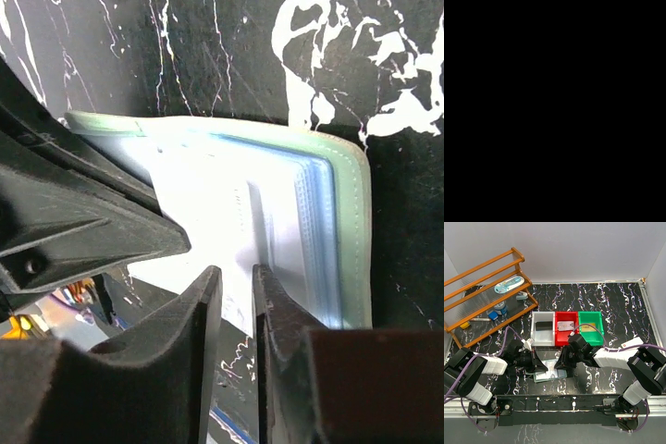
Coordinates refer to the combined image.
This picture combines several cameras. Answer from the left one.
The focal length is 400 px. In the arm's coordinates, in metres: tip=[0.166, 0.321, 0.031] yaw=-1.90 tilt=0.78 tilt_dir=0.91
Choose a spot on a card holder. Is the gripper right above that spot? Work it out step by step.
Card holder: at (354, 232)
Where the gripper would land: (271, 246)
Error right in the image ≈ 0.037 m
Error up in the image ≈ 0.031 m
Image right, in the arm's axes = (cos(yaw), sin(yaw)) = (cos(-1.90), sin(-1.90)) = (-0.323, -0.946)
Image up, in the arm's axes = (-sin(yaw), cos(yaw)) = (0.946, -0.323)
Move = error right * image right + error up * image up = 0.037 * (-0.323, -0.946) + 0.031 * (0.946, -0.323) = (0.017, -0.045) m
Goal = tip + move = (0.166, 0.321) + (0.017, -0.045) = (0.183, 0.276) m
Length of the move = sqrt(0.017^2 + (-0.045)^2) = 0.048 m
Lined up (within 0.02 m)? 0.048 >= 0.02, so no
